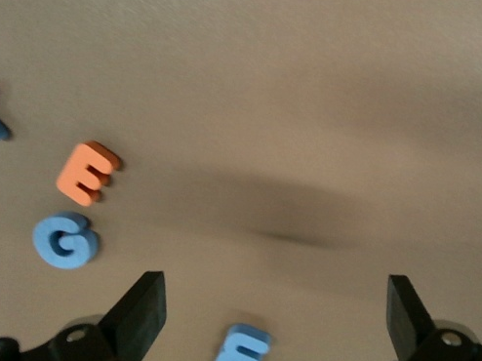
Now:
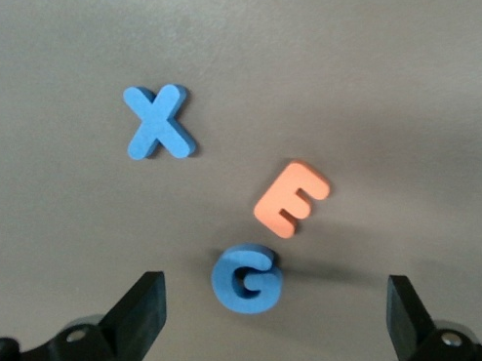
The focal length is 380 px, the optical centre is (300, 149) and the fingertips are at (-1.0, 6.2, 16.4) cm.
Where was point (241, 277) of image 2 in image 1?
[56, 239]
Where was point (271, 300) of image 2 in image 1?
[83, 256]
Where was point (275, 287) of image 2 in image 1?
[84, 246]
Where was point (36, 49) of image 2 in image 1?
out of view
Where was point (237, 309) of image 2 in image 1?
[58, 265]
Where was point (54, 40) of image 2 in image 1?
out of view
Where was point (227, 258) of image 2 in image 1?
[42, 223]
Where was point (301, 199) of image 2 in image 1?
[92, 173]
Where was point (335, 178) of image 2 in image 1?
[125, 154]
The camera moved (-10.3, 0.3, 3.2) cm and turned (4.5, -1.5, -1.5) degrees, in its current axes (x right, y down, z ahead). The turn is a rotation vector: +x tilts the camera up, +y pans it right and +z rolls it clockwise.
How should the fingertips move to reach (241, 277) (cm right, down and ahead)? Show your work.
Same point in image 1: (56, 239)
Lens distortion: small
With the camera's turn undone = (56, 239) rotated by (-4.5, 1.5, 1.5) degrees = (62, 263)
Shift in x = 62 - 241 = -179 px
Pixels from centre = 62 - 300 = -238 px
Depth = (focal length * move right - pixels from centre * move ahead) / shift = (380 * (-10.3) - (-238) * 3.2) / (-179) = (-3914 - (-761.6)) / (-179) = -3152.4 / (-179) = 17.6 cm
Right of the camera = (x - centre x) * depth / focal length = (241 - 300) * 17.6 / 380 = -2.7 cm
Down from the camera = (y - centre y) * depth / focal length = (277 - 149) * 17.6 / 380 = 5.9 cm
From the fingertips = (right, down, depth) - fingertips = (-2.7, 5.9, 17.6) - (-1.0, 6.2, 16.4) = (-1.7, -0.3, 1.2) cm
Would closing now pinch that exact spot? maybe
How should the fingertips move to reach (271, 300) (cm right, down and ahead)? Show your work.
Same point in image 1: (83, 256)
Lens distortion: small
With the camera's turn undone = (83, 256) rotated by (-4.5, 1.5, 1.5) degrees = (88, 281)
Shift in x = 88 - 271 = -183 px
Pixels from centre = 88 - 300 = -212 px
Depth = (focal length * move right - pixels from centre * move ahead) / shift = (380 * (-10.3) - (-212) * 3.2) / (-183) = (-3914 - (-678.4)) / (-183) = -3235.6 / (-183) = 17.7 cm
Right of the camera = (x - centre x) * depth / focal length = (271 - 300) * 17.7 / 380 = -1.4 cm
Down from the camera = (y - centre y) * depth / focal length = (300 - 149) * 17.7 / 380 = 7.0 cm
From the fingertips = (right, down, depth) - fingertips = (-1.4, 7.0, 17.7) - (-1.0, 6.2, 16.4) = (-0.4, 0.8, 1.3) cm
Would closing now pinch that exact spot? maybe
